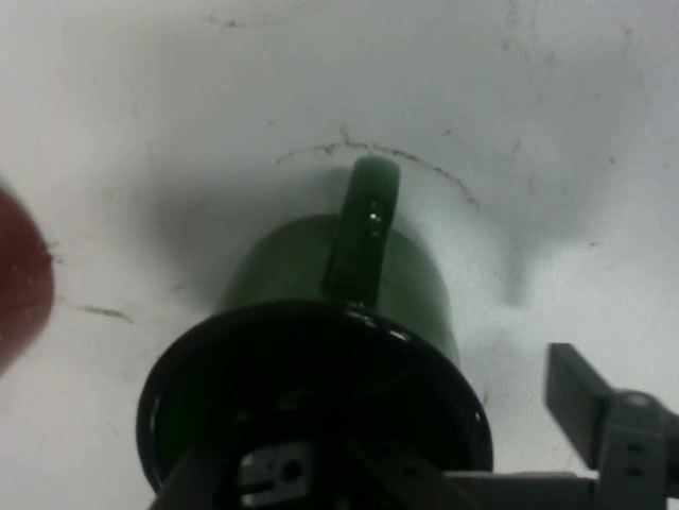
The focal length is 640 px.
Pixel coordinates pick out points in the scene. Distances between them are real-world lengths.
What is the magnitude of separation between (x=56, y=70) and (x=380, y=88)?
0.350 ft

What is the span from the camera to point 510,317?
24.0cm

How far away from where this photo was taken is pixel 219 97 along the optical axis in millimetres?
213

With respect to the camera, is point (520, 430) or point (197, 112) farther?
point (520, 430)

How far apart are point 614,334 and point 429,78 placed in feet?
0.39

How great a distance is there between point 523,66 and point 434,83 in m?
0.03

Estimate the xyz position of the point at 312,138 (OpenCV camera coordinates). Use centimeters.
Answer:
(-0.9, -3.9, 21.6)

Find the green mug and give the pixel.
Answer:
[340,319]

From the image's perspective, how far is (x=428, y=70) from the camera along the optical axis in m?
0.20

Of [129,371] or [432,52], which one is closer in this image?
[432,52]

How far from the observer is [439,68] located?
20.3cm

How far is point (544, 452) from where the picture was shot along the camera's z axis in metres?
0.27

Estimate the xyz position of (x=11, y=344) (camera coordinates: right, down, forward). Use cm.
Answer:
(-10.9, 3.0, 21.6)

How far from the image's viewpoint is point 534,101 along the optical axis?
0.673 feet

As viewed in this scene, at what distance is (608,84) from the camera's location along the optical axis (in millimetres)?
201

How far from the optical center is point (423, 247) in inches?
9.06

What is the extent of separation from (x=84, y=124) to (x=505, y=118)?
0.14 m
